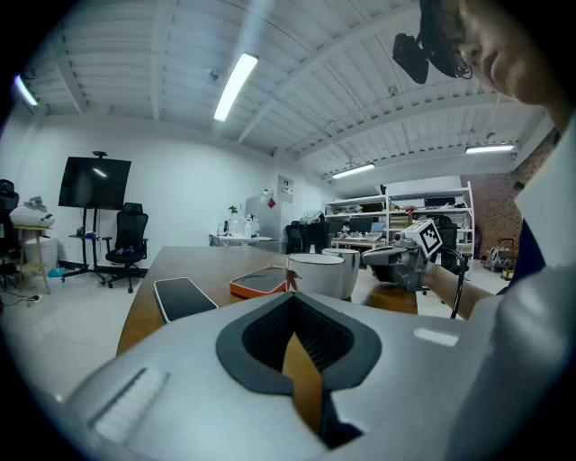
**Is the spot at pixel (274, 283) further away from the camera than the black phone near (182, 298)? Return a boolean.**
True

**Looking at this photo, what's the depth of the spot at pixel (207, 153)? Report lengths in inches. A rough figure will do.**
Approximately 89 inches.

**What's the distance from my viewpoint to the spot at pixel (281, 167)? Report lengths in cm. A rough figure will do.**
Approximately 324 centimeters.

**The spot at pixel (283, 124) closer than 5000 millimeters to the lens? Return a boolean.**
True

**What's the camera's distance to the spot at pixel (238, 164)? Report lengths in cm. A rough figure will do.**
Approximately 269 centimeters.

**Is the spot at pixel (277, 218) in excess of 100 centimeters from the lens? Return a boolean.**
True

